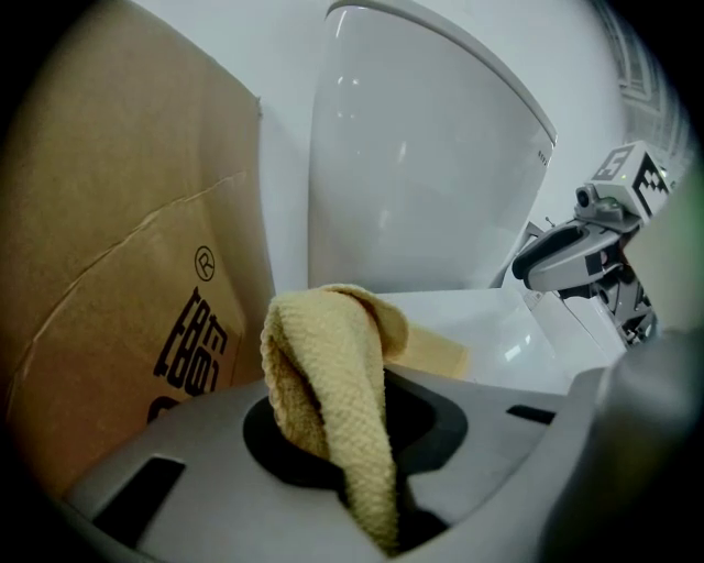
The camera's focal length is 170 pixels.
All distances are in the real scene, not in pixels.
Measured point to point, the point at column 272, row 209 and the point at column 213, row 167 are 0.19 metres apart.
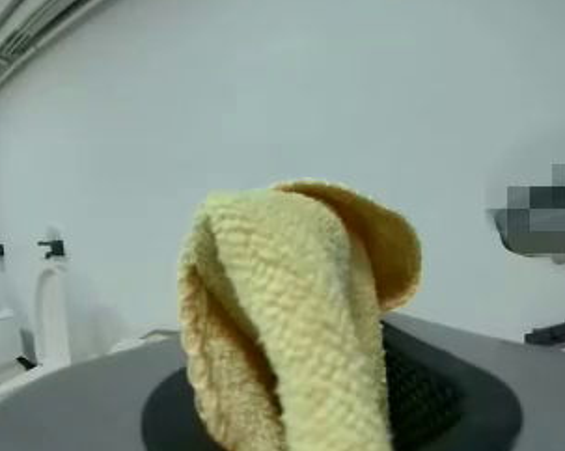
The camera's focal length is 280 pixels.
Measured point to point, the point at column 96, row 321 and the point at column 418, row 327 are 1.93 metres apart.
